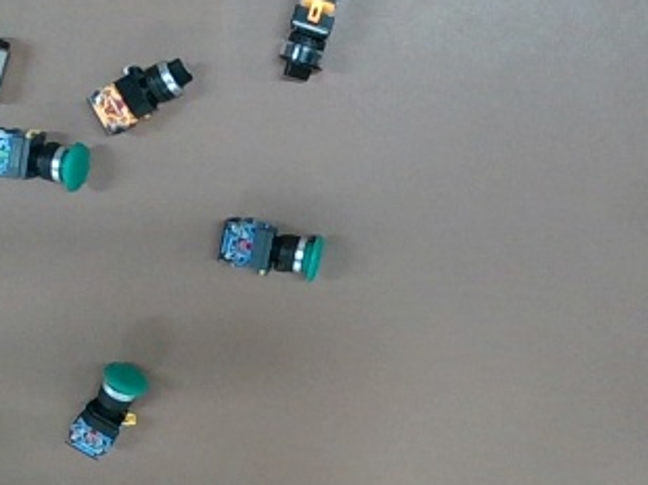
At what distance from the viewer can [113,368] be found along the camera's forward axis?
2.196 ft

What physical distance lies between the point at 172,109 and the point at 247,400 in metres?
0.250

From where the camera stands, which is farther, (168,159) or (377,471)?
(377,471)

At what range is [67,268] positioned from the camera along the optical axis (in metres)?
0.673

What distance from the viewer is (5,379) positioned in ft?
2.281

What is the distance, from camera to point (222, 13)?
2.060 feet

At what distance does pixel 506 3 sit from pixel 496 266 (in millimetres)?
208

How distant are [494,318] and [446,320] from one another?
40 mm

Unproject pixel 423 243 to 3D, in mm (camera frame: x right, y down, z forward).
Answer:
(81, 1, 659)

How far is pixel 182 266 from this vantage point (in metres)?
0.669

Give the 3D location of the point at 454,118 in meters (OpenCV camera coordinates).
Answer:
(0.103, -0.098, 0.638)

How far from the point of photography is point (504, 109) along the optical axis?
635mm

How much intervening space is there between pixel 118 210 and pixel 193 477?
0.794 ft

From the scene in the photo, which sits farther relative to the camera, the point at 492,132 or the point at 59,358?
the point at 59,358

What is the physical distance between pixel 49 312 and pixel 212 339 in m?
0.138

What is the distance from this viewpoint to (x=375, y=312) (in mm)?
672

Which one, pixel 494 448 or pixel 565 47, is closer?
pixel 565 47

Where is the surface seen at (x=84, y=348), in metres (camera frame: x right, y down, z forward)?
(-0.202, 0.089, 0.687)

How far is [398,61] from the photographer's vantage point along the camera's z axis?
0.631 m

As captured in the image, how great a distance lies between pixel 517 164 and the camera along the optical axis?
64.3 cm

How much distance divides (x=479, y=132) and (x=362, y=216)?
0.375 ft
